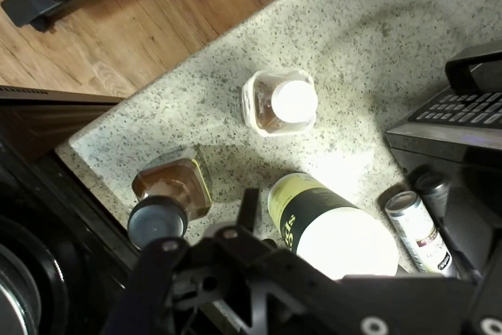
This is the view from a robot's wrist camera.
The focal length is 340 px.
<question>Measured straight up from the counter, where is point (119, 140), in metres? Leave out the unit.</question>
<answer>0.000</answer>
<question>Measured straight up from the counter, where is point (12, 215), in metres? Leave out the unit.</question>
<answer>0.052</answer>
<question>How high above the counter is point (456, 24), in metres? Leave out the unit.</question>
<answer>0.000</answer>
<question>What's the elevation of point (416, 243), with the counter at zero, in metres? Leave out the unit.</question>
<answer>0.043</answer>
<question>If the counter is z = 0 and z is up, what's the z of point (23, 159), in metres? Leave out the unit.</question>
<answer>0.052</answer>
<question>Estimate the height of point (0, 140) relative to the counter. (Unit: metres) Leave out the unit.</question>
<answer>0.054</answer>
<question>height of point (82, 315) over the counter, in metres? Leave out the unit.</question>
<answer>0.052</answer>
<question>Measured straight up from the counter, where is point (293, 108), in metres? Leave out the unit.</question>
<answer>0.216</answer>
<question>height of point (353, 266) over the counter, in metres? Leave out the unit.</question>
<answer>0.208</answer>
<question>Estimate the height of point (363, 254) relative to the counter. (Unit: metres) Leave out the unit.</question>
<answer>0.208</answer>
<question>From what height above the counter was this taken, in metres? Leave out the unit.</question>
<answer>0.461</answer>
